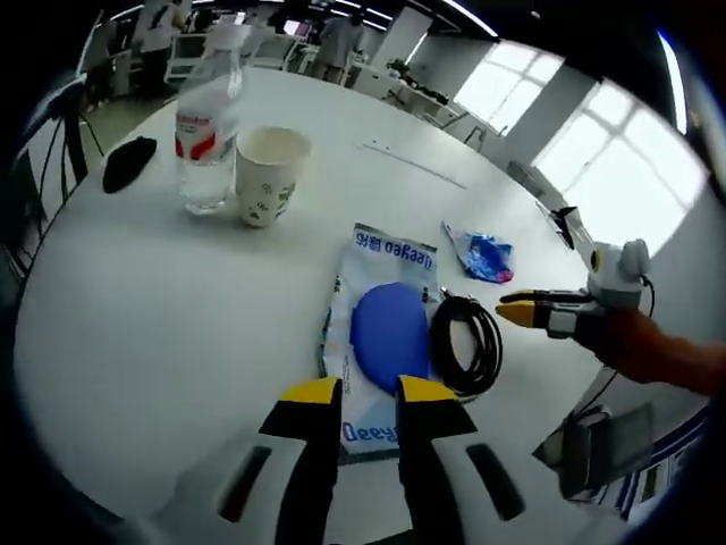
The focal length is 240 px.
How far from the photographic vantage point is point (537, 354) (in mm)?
303

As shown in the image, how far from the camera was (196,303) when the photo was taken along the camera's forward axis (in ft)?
0.489

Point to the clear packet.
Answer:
[389,263]

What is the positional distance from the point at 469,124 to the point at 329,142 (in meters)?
3.794

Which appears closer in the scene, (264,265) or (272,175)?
(272,175)

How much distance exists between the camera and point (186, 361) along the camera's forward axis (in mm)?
123

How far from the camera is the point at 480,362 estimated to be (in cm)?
23.1

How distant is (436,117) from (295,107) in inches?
127.16

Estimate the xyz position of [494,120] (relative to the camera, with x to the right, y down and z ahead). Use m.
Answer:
(1.940, -2.344, 2.796)

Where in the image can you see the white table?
(148, 329)

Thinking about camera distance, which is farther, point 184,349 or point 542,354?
point 542,354

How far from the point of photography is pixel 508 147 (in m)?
2.508

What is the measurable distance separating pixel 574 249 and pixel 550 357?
4.728 ft

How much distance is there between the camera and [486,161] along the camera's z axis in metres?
1.040

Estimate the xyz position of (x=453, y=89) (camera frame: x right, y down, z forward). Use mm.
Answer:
(1669, -3628, 3506)

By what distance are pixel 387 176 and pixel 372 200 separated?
0.096 metres

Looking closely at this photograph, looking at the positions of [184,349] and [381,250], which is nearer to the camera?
[184,349]

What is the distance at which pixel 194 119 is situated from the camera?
0.111 meters

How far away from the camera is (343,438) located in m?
0.122

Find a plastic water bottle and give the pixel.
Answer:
(207, 136)

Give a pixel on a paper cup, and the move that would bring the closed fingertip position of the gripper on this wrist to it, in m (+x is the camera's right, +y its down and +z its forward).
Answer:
[270,174], offset (-0.071, -0.124, 0.034)
